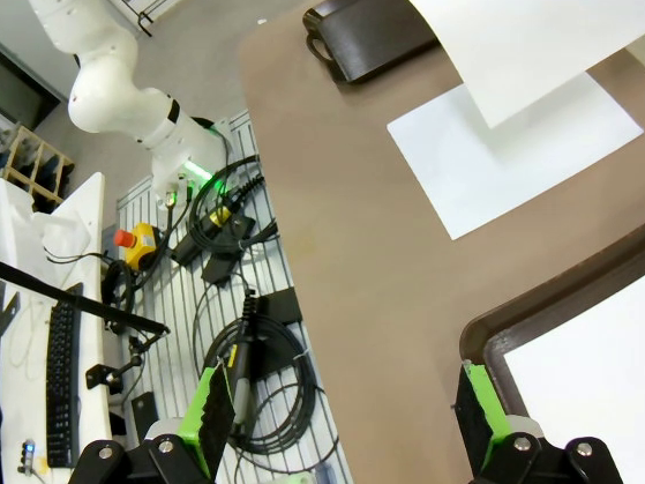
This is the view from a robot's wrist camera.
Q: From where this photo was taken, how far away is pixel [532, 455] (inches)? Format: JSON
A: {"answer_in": 3.1}
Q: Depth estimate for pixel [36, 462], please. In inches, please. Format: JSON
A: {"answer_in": 30.3}
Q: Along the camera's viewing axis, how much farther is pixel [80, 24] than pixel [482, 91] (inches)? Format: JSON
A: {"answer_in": 7.0}
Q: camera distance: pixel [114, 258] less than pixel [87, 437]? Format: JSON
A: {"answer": false}
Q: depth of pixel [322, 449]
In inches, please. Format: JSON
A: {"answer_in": 23.0}
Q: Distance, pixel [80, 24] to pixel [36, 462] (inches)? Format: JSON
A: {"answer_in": 39.3}
